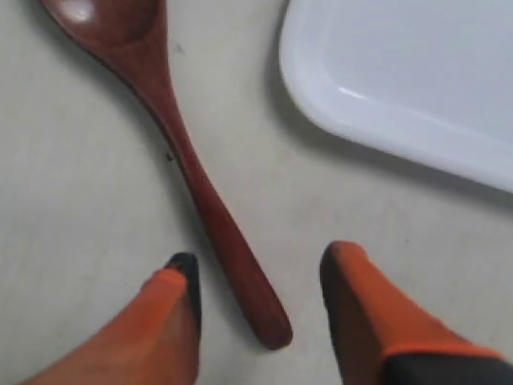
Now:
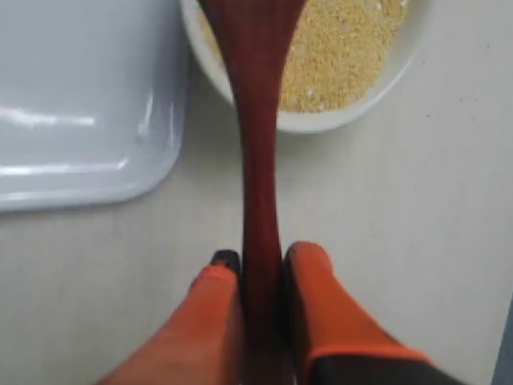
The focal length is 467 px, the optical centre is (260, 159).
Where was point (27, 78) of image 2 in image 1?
out of view
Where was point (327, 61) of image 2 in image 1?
out of view
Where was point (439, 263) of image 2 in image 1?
out of view
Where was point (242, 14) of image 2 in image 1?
moved
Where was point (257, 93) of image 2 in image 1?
moved
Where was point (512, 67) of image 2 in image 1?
out of view
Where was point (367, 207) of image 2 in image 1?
out of view
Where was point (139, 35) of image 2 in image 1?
out of view
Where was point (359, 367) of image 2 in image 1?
on the gripper
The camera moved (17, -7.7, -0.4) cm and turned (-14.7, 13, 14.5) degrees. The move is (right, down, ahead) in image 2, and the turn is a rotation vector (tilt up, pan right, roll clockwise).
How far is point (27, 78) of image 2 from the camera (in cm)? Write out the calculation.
Same point in image 1: out of view, so can't triangulate
Estimated depth ≈ 20.8 cm
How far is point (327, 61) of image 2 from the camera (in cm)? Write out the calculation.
Same point in image 1: out of view, so can't triangulate
Estimated depth ≈ 22.0 cm
